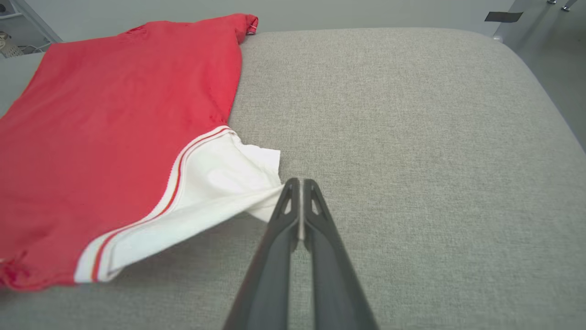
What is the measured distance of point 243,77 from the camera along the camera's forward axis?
0.271 metres

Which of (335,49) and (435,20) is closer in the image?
(335,49)

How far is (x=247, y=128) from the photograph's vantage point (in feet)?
0.748

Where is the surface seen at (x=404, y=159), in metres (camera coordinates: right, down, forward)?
(0.100, -0.004, 0.199)

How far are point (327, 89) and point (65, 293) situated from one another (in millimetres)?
298

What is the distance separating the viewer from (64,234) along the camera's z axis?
0.181 metres

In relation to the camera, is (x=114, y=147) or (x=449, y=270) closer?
(x=449, y=270)

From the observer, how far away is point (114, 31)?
0.590 meters

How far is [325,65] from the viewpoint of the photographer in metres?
0.274

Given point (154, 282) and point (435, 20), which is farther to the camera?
point (435, 20)

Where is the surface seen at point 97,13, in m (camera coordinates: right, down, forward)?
(-0.505, -0.387, 0.552)

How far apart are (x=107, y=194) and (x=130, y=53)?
0.724 feet

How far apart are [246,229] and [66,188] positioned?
0.180 metres

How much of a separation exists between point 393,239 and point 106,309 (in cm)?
22.2

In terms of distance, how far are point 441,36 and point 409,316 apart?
0.338 meters

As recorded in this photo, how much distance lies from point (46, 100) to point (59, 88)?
0.022 meters

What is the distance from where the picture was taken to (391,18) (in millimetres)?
471

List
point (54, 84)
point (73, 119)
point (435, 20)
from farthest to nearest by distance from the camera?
point (435, 20)
point (54, 84)
point (73, 119)

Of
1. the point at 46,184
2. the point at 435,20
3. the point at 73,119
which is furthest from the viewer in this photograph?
the point at 435,20

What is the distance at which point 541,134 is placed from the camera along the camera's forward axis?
208 millimetres

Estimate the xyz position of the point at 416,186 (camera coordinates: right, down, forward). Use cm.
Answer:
(10.3, 1.9, 18.6)

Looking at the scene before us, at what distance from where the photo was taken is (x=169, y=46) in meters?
0.309

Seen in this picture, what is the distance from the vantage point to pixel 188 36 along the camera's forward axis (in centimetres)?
32.0
